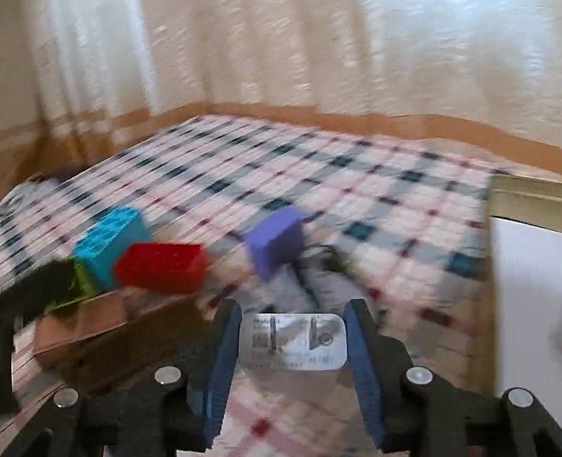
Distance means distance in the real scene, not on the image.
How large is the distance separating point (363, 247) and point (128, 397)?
208mm

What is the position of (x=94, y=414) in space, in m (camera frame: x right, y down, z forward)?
(-0.045, 0.045, 0.067)

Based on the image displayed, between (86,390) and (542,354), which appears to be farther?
(86,390)

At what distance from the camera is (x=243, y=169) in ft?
1.278

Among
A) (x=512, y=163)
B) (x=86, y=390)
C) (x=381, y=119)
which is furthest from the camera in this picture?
(x=381, y=119)

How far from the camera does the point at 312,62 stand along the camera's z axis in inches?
16.58

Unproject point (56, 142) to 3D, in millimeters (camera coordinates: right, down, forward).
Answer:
(-774, -290, 990)

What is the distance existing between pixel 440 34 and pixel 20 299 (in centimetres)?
42.4

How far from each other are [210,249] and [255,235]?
0.235 ft

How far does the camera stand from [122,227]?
0.248 m

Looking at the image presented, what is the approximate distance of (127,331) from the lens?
0.583 feet

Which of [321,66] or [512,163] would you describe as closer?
[512,163]

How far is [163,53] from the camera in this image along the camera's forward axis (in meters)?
0.549

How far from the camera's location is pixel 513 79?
0.919ft

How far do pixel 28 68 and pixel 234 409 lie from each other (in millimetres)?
1242

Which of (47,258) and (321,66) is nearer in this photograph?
(47,258)

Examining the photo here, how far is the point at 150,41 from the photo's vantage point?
0.538 meters

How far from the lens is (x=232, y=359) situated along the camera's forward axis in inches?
4.00

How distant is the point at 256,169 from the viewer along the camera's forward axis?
0.389 meters

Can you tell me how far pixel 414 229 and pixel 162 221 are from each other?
0.227 meters

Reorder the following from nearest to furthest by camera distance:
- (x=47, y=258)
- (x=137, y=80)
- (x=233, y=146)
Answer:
(x=47, y=258) → (x=233, y=146) → (x=137, y=80)

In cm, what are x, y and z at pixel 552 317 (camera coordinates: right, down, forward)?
(16.2, 5.5, 15.7)

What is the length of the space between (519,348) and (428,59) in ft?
1.059
